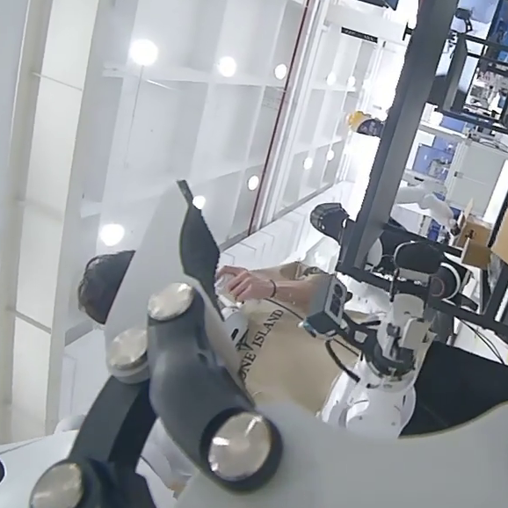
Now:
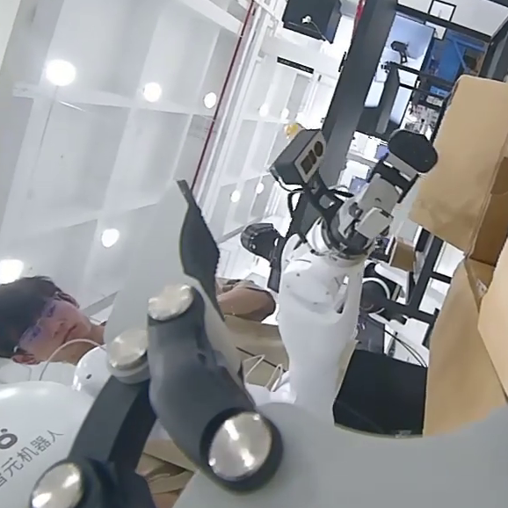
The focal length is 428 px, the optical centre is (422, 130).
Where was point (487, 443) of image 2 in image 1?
on the gripper
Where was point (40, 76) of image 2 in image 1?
[127, 56]
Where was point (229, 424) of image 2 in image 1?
on the gripper
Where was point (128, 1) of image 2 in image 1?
out of view
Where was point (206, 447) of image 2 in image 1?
on the gripper
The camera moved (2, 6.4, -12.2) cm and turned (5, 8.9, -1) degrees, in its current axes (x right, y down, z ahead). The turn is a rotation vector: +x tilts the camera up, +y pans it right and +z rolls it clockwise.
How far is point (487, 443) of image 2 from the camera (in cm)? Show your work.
In image 1: it moves with the camera, so can't triangulate
Estimated depth ≈ 6.1 cm
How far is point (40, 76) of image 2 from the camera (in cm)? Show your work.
In image 1: (127, 56)
Lens distortion: too large to triangulate
Estimated depth ≈ 407.0 cm
